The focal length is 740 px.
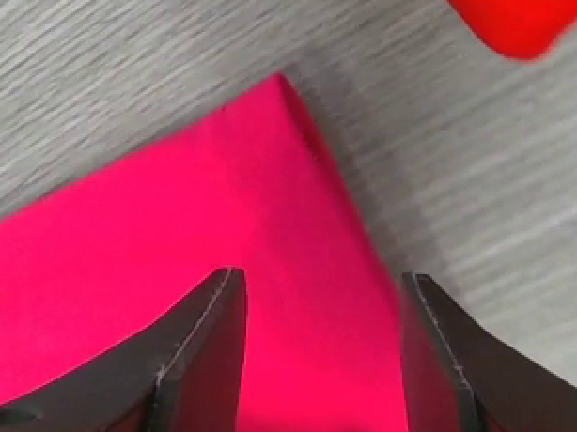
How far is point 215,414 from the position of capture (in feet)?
0.37

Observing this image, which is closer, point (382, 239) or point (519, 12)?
point (519, 12)

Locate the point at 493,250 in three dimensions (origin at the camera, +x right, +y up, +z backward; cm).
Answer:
(4.7, -0.8, -16.8)

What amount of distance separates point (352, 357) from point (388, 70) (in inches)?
2.74

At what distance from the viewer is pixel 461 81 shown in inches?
6.32

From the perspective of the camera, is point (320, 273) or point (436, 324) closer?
point (436, 324)

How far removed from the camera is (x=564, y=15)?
0.12 meters

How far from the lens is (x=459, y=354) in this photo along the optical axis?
0.10 m

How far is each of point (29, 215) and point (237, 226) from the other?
0.06 metres

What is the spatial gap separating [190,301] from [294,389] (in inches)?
2.73

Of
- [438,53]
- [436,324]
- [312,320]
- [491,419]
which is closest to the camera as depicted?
[491,419]

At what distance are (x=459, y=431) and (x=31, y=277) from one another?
0.490 feet

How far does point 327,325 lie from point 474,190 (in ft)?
0.16

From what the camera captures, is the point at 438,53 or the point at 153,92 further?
the point at 153,92

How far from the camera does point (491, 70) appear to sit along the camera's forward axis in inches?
6.22

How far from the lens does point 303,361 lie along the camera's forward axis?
0.601 feet

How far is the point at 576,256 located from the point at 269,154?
0.07m

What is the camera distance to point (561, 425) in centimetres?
7.1

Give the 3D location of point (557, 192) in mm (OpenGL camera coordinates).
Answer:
(60, 5, -161)

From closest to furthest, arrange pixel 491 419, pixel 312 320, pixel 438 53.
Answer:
pixel 491 419 → pixel 438 53 → pixel 312 320

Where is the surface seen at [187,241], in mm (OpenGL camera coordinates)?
(-25, -6, -185)

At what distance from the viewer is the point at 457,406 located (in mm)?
82

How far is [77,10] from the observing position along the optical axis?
18.1cm
